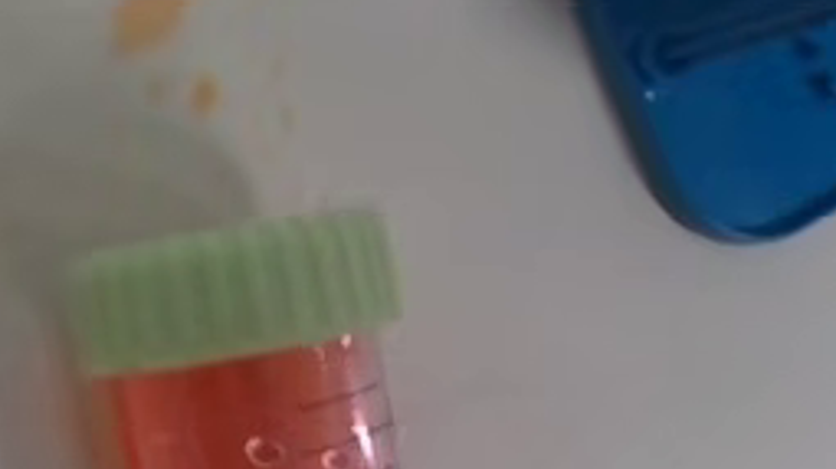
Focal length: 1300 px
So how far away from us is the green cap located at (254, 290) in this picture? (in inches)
About 4.7in
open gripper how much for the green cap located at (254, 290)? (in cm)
About 1.2cm
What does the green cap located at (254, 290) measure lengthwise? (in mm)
About 32mm
